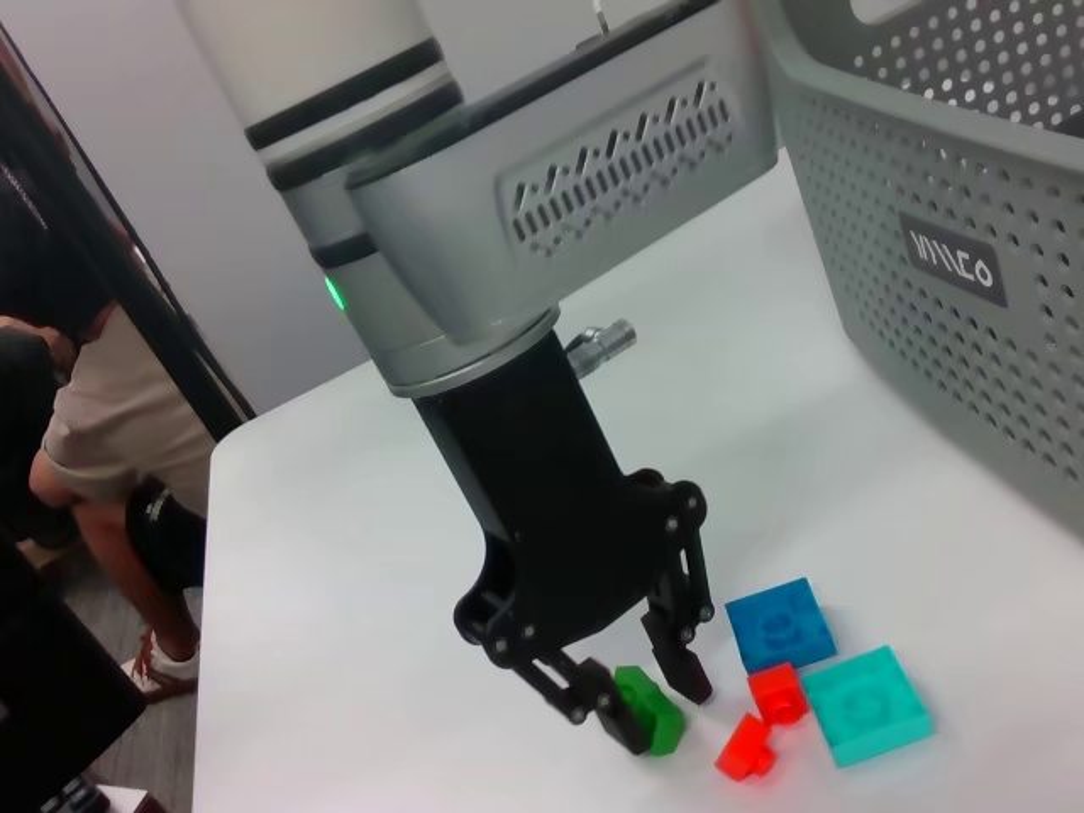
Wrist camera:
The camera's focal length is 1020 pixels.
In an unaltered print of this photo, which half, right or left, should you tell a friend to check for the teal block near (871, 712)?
right

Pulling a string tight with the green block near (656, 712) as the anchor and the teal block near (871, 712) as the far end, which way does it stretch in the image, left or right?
right

